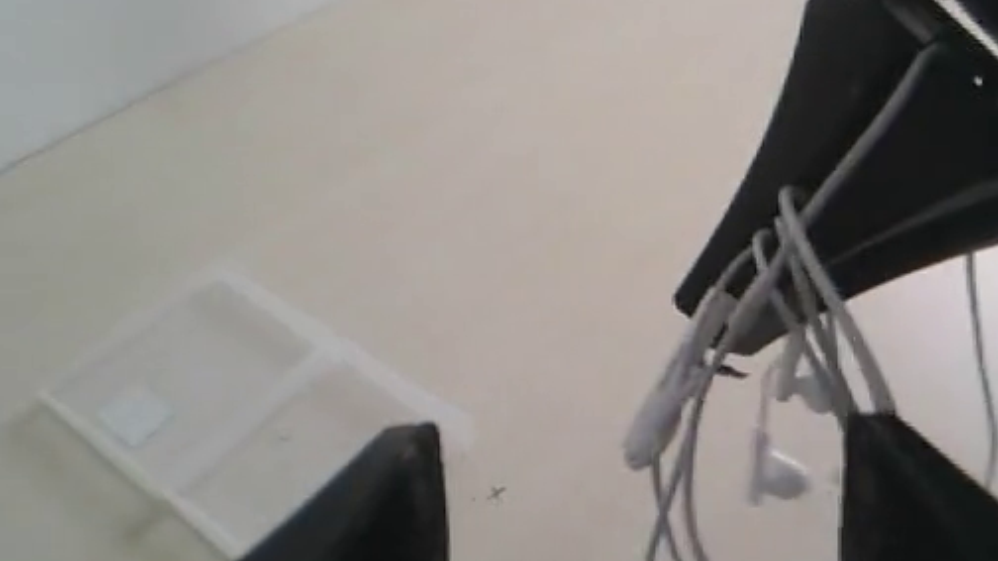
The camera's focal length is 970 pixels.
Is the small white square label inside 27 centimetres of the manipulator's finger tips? no
